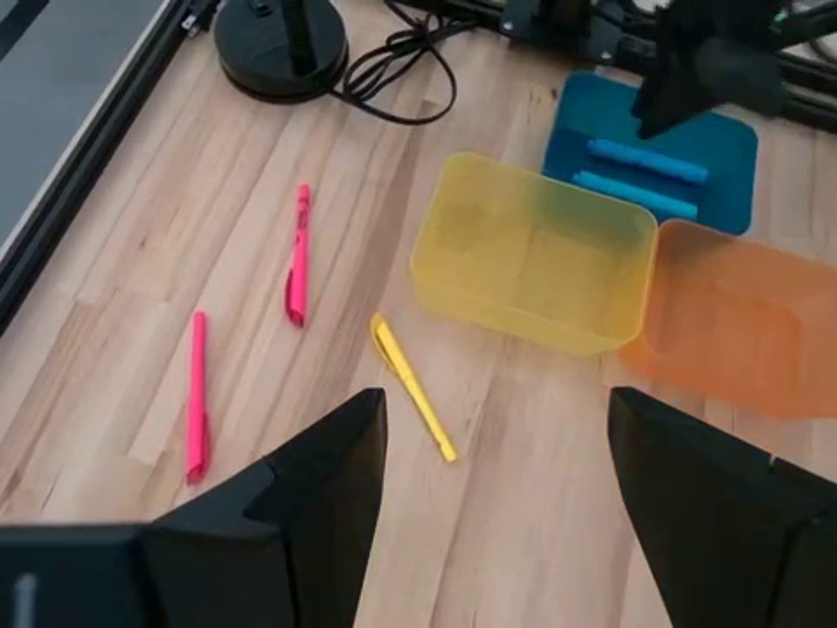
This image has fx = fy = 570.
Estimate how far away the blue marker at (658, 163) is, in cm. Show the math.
Actual size ~ 12.0 cm
Edge pixels: (587, 144), (707, 177)
Size in the image = sqrt((707 - 587)**2 + (177 - 144)**2) = 124 px
Depth = focal length * actual size / size in the image = 570 * 12.0 / 124 = 55.2 cm
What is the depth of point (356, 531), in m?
0.084
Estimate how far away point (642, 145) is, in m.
0.555
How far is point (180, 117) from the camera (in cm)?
53.1
